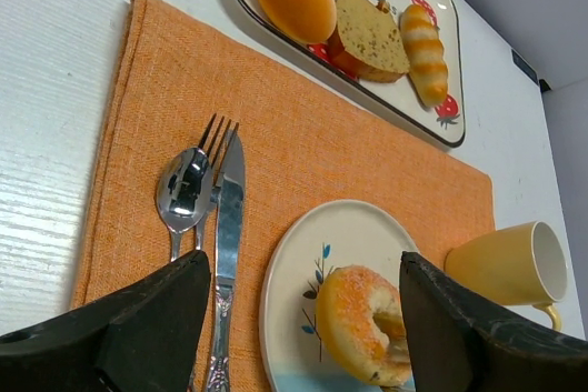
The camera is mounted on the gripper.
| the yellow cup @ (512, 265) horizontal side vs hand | right |
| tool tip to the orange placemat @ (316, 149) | 0.238 m |
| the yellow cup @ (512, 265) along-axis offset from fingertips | 0.140 m |
